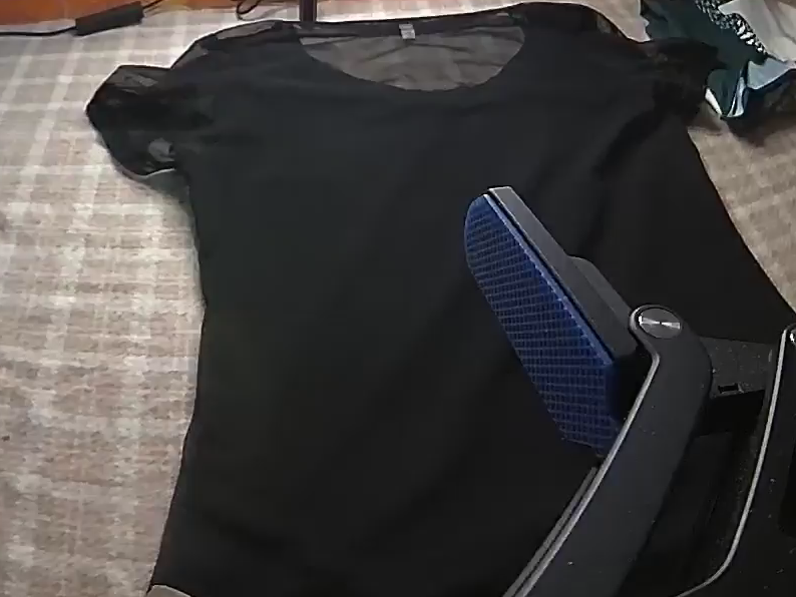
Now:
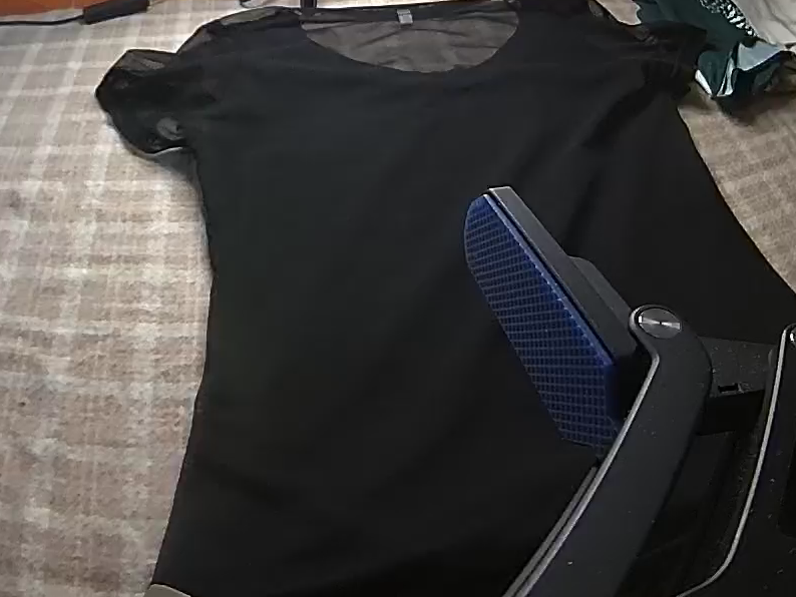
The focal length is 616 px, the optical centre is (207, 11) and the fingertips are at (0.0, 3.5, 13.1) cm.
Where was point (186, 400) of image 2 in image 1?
[176, 438]
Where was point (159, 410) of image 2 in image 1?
[147, 448]
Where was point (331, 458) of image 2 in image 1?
[325, 500]
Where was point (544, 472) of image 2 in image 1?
[547, 510]
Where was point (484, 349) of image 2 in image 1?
[492, 378]
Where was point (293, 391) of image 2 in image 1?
[287, 430]
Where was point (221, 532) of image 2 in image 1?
[210, 576]
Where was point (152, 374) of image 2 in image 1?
[141, 410]
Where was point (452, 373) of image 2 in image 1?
[455, 408]
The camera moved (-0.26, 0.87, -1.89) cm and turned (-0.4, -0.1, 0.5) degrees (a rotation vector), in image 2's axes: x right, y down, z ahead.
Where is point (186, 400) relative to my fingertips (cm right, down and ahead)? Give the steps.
Same point in image 1: (176, 438)
Lens distortion: too large to triangulate
Depth ≈ 26.7 cm
Right of the camera ≈ -1.0 cm
Down from the camera ≈ 19.8 cm
From the fingertips = (right, down, depth) - fingertips = (-1.0, 19.8, 26.7) - (0.0, 3.5, 13.1) = (-1.0, 16.3, 13.6) cm
Would the fingertips close on that exact spot? no
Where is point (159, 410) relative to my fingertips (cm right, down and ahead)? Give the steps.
Same point in image 1: (147, 448)
Lens distortion: too large to triangulate
Depth ≈ 26.2 cm
Right of the camera ≈ -2.4 cm
Down from the camera ≈ 20.1 cm
From the fingertips = (right, down, depth) - fingertips = (-2.4, 20.1, 26.2) - (0.0, 3.5, 13.1) = (-2.4, 16.6, 13.1) cm
Would the fingertips close on that exact spot? no
